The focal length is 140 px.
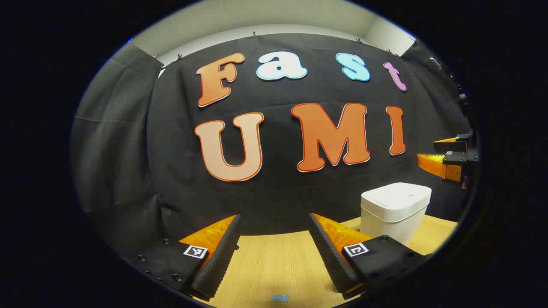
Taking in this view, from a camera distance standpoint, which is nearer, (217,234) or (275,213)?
(217,234)

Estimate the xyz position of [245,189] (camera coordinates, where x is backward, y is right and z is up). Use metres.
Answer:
(-0.586, -0.124, -0.163)

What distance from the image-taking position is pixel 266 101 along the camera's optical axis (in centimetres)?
52.8

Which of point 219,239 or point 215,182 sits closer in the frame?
point 219,239

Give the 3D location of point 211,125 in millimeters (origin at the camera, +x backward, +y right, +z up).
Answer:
(-552, -279, 157)

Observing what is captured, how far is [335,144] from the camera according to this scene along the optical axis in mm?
513

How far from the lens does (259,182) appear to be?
0.580 metres

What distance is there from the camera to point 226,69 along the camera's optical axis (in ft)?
1.740

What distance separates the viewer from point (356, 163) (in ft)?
1.669

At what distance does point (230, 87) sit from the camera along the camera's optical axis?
1.753 ft

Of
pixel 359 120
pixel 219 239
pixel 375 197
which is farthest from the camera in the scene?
pixel 359 120

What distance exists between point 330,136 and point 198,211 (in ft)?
2.407

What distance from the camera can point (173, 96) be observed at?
1.679 ft

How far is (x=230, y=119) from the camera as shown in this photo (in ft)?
1.795

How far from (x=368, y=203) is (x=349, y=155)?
0.256m

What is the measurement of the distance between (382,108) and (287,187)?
65.1cm

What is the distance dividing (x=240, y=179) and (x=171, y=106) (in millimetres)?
555
